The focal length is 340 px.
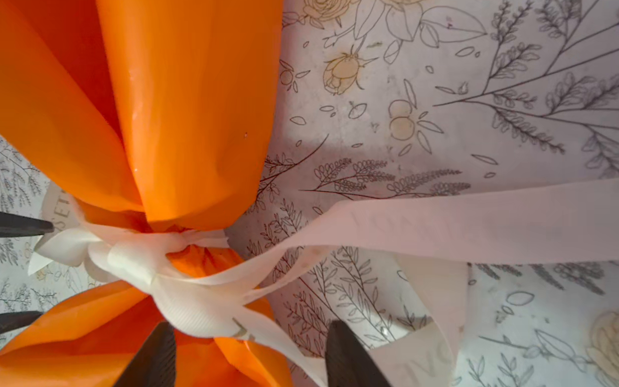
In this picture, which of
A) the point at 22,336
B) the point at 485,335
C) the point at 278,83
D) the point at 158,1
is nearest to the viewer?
the point at 158,1

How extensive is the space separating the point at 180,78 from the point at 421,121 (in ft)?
0.344

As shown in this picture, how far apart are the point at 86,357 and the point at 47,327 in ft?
0.064

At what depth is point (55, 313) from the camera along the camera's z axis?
0.128 meters

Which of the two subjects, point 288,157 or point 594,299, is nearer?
point 594,299

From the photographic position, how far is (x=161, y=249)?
13.2 centimetres

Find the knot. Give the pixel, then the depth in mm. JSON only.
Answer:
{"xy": [139, 259], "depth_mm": 123}

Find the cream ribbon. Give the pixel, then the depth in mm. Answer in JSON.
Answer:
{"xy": [506, 216], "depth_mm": 147}

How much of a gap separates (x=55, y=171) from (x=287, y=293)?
12.4 cm

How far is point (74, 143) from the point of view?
4.09 inches

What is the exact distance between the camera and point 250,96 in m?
0.145

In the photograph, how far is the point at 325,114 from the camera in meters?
0.173

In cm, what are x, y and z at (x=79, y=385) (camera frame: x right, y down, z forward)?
(-9.1, 7.1, 12.9)

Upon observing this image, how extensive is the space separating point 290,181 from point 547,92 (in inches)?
4.39

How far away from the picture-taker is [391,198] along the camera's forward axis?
16.5 centimetres

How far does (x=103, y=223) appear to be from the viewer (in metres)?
0.137

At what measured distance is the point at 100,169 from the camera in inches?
4.51

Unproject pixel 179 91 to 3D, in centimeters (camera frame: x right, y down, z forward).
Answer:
(-4.7, -3.5, 11.4)

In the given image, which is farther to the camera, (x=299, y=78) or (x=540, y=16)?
(x=299, y=78)
